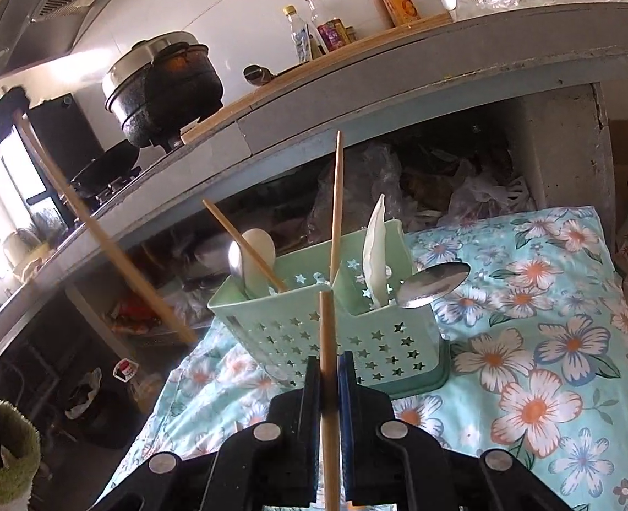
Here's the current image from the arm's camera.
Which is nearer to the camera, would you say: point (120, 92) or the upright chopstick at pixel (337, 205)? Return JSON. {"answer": "upright chopstick at pixel (337, 205)"}
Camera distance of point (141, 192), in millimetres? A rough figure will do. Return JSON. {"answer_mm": 561}
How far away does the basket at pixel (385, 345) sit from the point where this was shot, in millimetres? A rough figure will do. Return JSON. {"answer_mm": 255}
